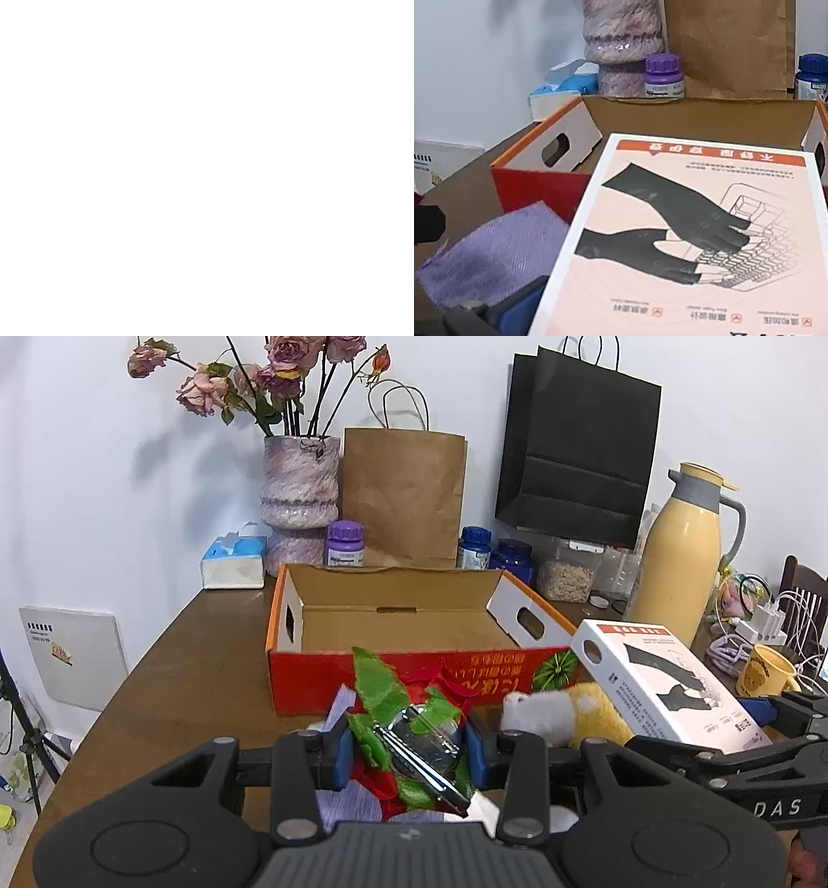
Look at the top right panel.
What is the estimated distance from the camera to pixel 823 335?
9.5 centimetres

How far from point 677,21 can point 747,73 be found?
146 mm

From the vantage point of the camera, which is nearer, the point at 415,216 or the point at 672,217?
the point at 672,217

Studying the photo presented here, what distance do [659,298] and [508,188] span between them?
323 mm

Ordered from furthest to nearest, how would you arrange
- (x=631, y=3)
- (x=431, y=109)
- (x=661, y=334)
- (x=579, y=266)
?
(x=431, y=109) → (x=631, y=3) → (x=579, y=266) → (x=661, y=334)

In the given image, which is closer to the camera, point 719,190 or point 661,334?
point 661,334

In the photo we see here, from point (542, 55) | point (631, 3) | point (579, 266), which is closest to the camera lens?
point (579, 266)

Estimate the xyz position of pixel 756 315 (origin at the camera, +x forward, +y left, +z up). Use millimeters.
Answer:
(103, -35, -40)

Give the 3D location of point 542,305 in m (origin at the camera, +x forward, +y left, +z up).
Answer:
(0.112, 0.023, -0.038)

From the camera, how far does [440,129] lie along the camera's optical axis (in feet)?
3.879

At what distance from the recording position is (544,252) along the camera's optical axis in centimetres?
33.5

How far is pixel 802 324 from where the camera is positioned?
9.9cm

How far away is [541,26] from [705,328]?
85.6cm

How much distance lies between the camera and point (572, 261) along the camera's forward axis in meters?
0.125

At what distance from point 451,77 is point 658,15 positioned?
654mm

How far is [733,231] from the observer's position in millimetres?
129

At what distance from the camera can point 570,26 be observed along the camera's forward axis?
0.828 metres

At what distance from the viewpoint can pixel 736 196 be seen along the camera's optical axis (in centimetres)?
14.2

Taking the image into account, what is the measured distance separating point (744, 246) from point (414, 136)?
1.364 meters

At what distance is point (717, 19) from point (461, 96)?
74.7 centimetres

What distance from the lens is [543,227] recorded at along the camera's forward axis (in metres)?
0.355

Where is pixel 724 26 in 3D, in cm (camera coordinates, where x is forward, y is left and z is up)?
(60.5, -15.2, 21.8)

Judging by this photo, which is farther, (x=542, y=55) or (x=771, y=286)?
(x=542, y=55)
